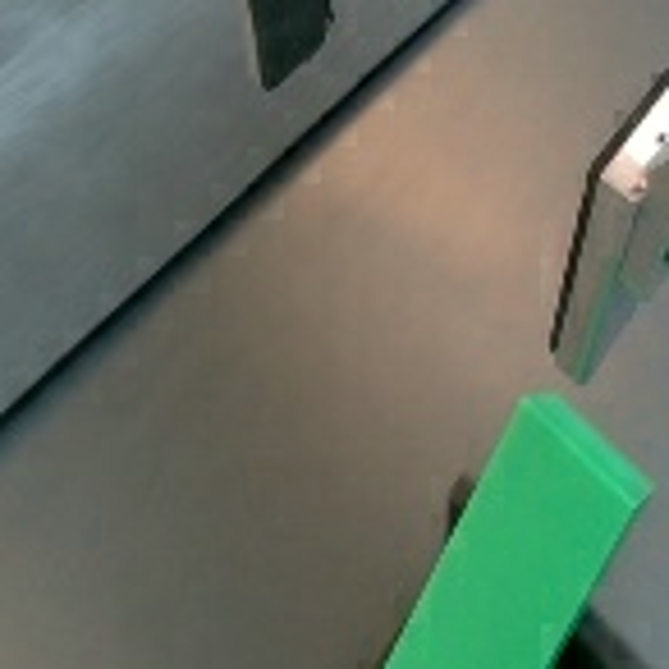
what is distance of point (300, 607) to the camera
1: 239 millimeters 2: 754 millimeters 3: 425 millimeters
1
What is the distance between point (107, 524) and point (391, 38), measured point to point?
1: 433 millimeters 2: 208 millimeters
2
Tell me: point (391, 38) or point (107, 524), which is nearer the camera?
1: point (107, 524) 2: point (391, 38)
1
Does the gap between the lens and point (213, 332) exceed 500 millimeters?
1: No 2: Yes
1
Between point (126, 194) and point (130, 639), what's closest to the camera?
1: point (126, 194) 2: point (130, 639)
2
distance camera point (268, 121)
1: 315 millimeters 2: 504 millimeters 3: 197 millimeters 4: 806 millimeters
1
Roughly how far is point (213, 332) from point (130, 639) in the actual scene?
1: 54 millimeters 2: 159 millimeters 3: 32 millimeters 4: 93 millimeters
4
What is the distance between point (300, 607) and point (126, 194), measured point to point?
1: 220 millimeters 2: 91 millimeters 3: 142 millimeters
3
